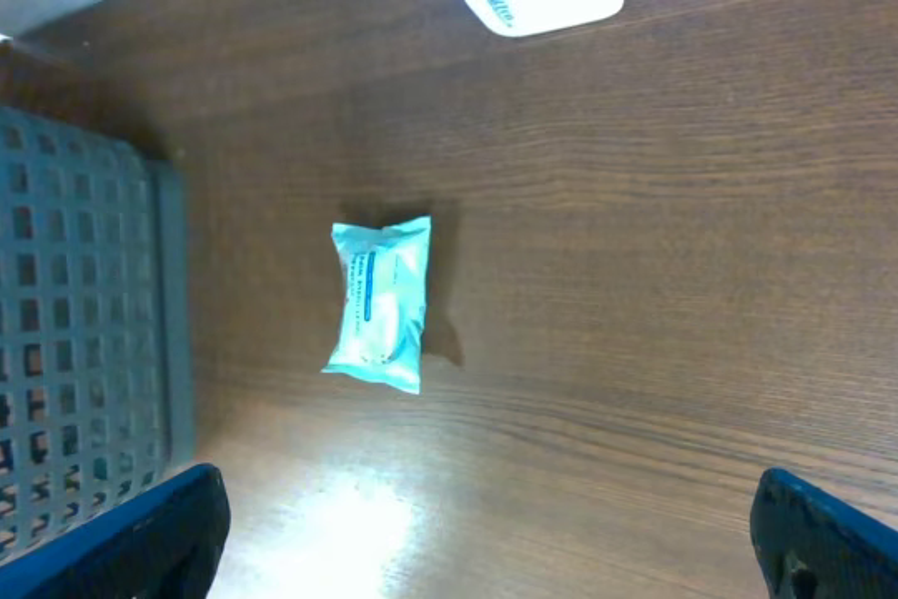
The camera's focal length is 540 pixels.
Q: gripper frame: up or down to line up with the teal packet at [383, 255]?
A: down
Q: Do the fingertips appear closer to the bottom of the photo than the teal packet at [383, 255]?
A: yes
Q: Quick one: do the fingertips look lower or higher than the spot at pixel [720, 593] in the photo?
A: higher
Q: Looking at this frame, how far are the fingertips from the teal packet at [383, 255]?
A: 301 mm
